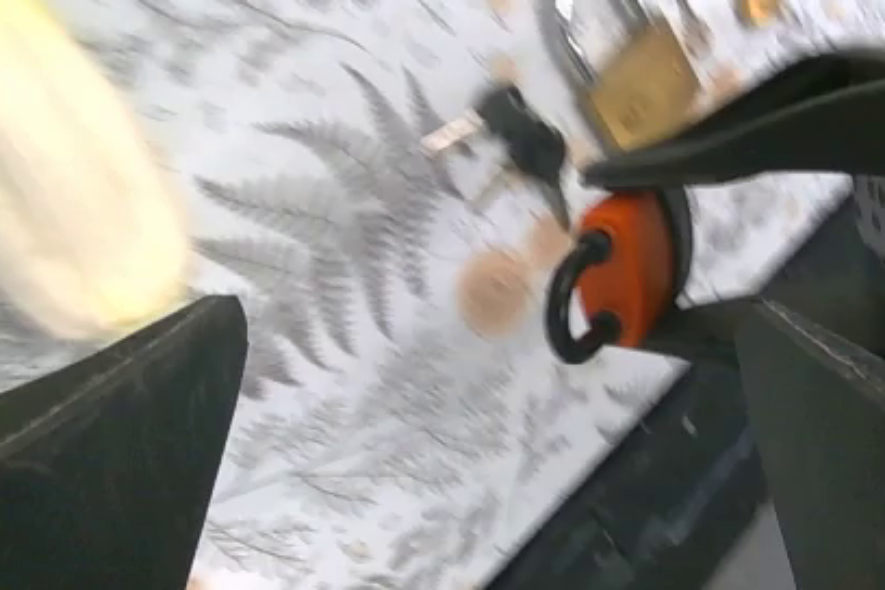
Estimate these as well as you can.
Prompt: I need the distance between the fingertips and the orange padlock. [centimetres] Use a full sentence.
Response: The separation between the fingertips and the orange padlock measures 9.2 centimeters.

